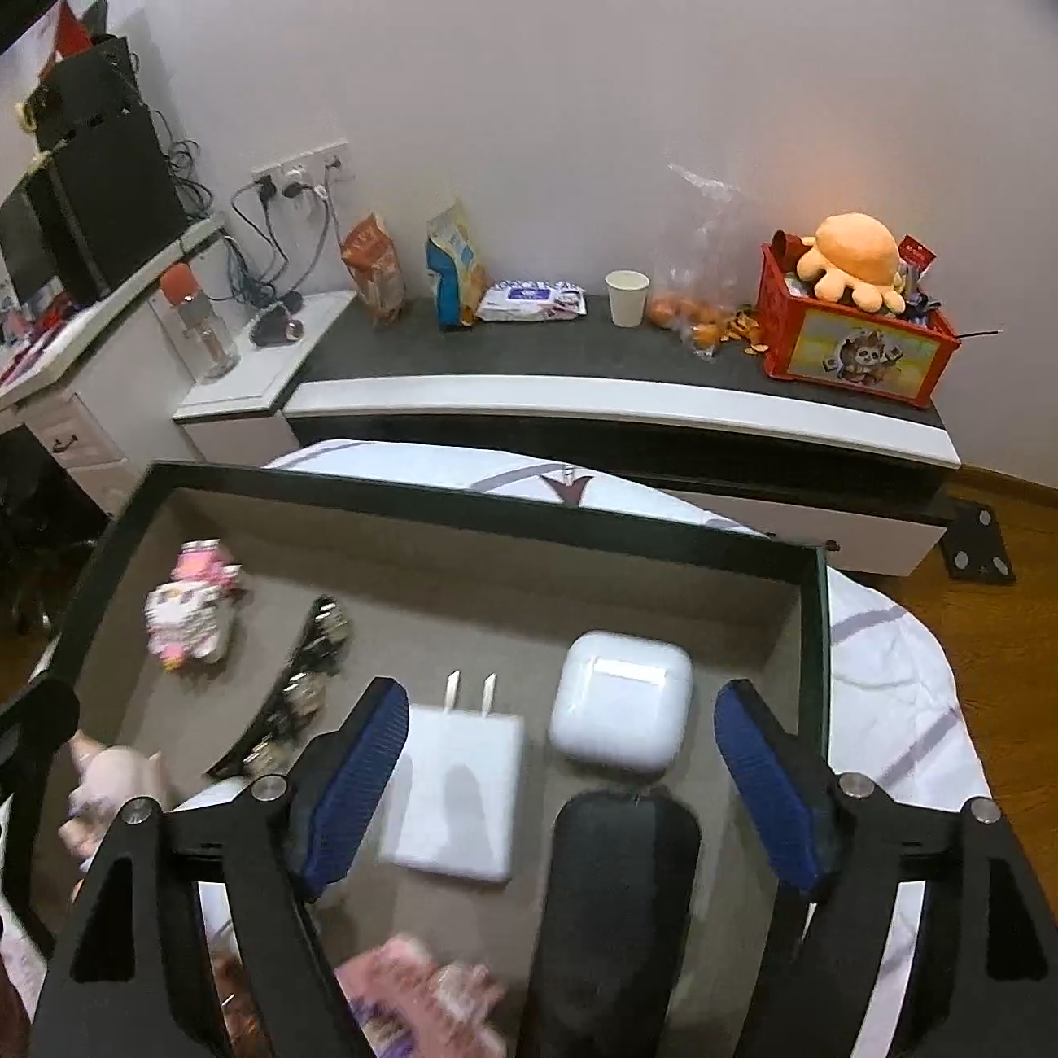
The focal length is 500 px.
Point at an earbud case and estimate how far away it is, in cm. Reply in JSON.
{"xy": [618, 710], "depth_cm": 14.8}
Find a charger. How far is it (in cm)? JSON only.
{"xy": [455, 792], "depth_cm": 13.4}
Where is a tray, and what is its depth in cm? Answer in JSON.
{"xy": [438, 512], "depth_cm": 16.2}
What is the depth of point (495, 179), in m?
0.706
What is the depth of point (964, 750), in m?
0.142
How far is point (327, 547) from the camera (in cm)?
19.1
